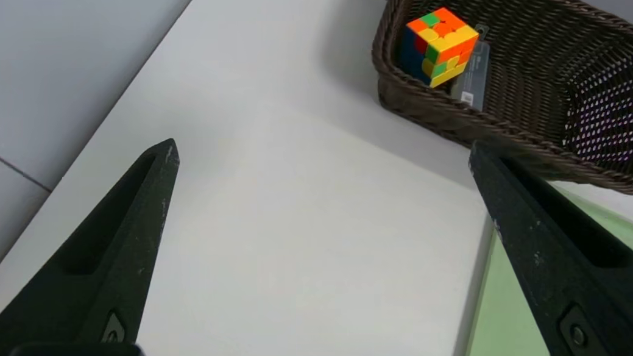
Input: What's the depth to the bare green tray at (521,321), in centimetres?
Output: approximately 41.2 centimetres
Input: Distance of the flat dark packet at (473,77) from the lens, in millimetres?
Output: approximately 468 millimetres
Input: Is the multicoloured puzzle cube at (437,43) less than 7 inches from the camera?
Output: no
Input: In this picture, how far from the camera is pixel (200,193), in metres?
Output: approximately 0.392 metres
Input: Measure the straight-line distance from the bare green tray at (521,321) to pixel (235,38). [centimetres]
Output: approximately 44.0 centimetres
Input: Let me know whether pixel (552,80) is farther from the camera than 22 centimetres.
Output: yes
